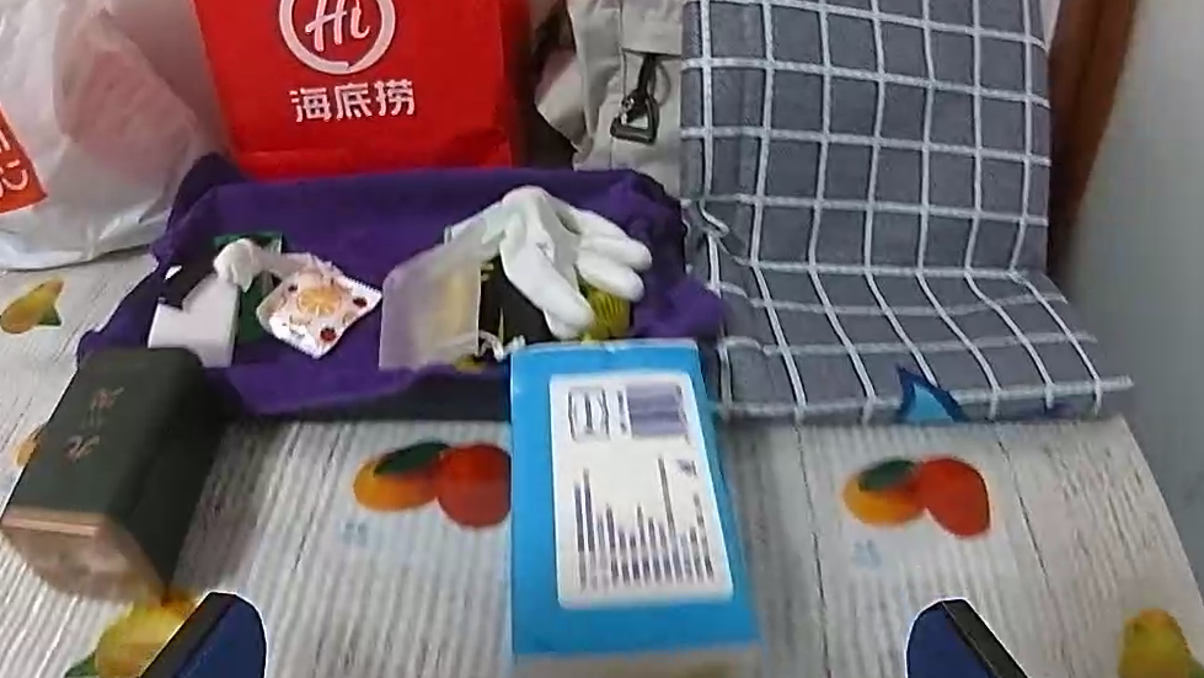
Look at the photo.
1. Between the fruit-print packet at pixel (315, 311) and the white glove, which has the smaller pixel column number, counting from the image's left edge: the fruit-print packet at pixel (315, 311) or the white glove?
The fruit-print packet.
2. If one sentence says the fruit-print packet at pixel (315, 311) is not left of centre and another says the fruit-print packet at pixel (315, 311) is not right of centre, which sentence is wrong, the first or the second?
The first.
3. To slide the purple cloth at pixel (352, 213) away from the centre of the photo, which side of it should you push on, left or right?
Right.
